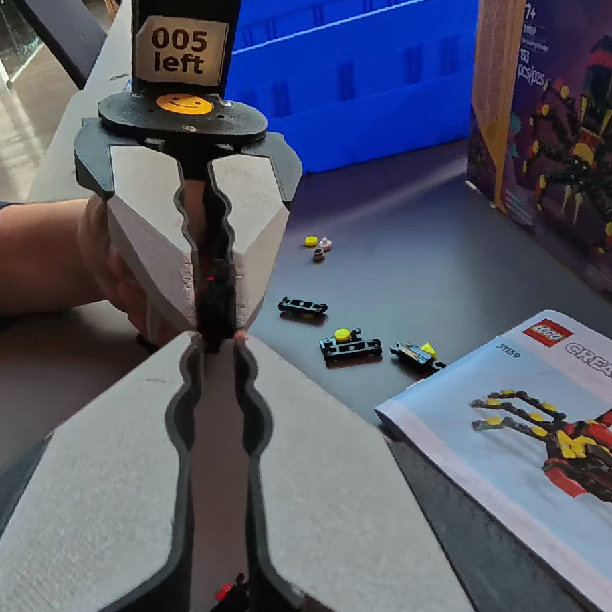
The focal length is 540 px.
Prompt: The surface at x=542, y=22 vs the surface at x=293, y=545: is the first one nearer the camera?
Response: No.

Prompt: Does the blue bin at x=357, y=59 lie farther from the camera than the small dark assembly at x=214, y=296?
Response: Yes.

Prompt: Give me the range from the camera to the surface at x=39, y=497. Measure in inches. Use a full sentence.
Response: Measured from the camera, the surface at x=39, y=497 is 2.9 inches away.

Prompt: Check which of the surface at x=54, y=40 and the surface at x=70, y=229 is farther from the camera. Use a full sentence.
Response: Between the surface at x=54, y=40 and the surface at x=70, y=229, the object deeper in the scene is the surface at x=54, y=40.

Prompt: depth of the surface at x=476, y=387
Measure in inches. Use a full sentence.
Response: From the look of it, the surface at x=476, y=387 is 9.9 inches from the camera.

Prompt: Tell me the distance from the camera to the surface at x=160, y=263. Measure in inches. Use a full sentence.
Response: In this image, the depth of the surface at x=160, y=263 is roughly 6.4 inches.

